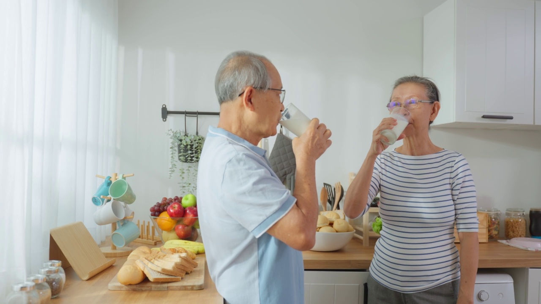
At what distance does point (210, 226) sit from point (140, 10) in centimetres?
192

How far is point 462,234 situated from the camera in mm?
1461

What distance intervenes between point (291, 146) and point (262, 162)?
147 centimetres

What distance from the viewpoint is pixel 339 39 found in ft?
8.71

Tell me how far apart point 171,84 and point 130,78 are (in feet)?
0.80

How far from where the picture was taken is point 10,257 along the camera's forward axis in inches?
46.8

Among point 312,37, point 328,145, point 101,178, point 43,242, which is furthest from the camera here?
point 312,37

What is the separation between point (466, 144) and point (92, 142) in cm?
230

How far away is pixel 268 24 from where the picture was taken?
260 cm

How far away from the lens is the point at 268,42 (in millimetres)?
2594

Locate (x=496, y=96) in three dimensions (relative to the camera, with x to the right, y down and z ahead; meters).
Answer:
(1.34, -0.33, 2.44)

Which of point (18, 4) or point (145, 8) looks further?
point (145, 8)

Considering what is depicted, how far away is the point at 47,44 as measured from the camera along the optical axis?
4.82 feet

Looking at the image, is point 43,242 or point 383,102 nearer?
point 43,242

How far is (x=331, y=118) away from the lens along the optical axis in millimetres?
2645

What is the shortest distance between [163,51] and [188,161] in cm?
69

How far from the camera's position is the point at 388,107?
1.58 m

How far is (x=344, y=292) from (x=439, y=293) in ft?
1.89

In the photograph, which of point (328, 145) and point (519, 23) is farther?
point (519, 23)

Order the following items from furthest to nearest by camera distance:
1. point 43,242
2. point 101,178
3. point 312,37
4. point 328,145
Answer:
1. point 312,37
2. point 101,178
3. point 43,242
4. point 328,145

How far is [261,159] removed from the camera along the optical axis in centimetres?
102

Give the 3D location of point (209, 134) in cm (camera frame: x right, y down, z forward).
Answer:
(-16, -5, 108)

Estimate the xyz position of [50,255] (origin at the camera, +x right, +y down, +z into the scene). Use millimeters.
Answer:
(-802, 377, 1497)
